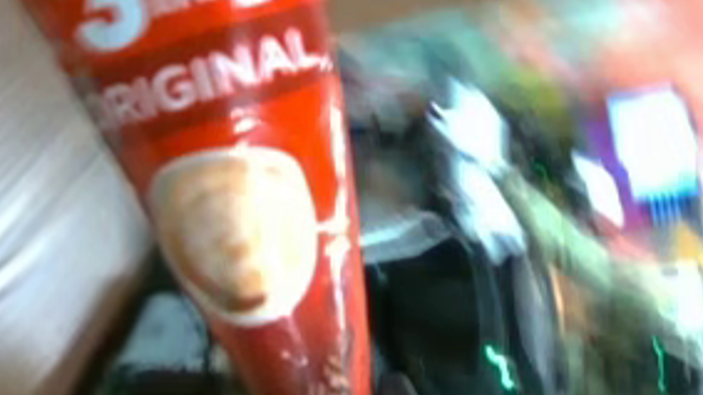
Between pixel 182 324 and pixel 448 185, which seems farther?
pixel 182 324

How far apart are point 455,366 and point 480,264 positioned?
4.7cm

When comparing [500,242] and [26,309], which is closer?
[500,242]

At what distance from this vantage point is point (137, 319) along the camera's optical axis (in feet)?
1.800

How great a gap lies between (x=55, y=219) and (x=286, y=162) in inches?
18.09

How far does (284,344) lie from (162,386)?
43.3 centimetres

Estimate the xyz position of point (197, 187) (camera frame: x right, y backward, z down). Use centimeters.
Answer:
(-1.2, -6.2, -0.1)

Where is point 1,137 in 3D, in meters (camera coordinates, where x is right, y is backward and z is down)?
(-0.197, -0.448, -0.034)

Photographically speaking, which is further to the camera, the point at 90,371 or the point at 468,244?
the point at 90,371

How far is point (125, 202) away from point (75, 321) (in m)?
0.090

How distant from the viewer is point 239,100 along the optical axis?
0.059 metres

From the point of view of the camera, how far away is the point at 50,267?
0.482 m

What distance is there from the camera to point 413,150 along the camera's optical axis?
0.334m

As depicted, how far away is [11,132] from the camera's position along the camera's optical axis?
454 mm

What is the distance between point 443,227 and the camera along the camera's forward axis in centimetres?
34.1

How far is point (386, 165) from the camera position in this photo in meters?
0.346

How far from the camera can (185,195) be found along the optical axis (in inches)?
2.44

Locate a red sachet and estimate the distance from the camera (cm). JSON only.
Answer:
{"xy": [207, 53], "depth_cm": 5.7}
